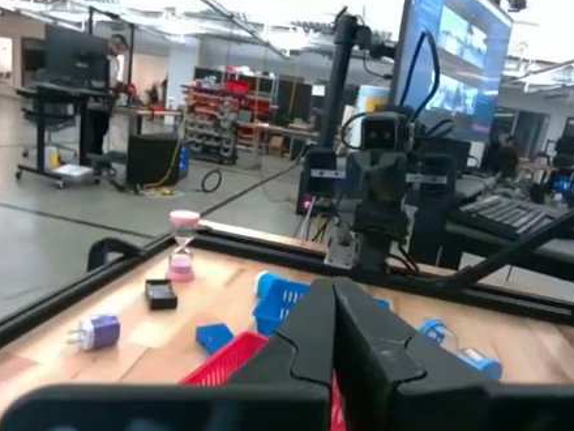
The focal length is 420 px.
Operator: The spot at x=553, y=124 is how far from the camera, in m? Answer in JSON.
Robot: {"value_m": 4.33}
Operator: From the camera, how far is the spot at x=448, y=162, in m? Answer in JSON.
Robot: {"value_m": 0.52}
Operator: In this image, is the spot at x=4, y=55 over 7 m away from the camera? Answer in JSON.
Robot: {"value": false}
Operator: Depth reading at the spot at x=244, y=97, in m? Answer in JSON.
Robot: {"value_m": 5.13}
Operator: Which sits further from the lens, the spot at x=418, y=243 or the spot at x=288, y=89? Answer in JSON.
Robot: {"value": "spot at x=288, y=89"}
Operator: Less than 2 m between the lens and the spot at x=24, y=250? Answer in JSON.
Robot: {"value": false}
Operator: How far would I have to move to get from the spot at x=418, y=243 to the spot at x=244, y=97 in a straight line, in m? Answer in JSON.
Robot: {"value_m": 4.44}
